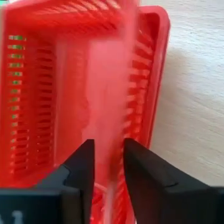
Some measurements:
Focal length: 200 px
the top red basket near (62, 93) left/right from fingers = 0.039 m to the left.
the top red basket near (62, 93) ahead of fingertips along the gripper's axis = 0.117 m.
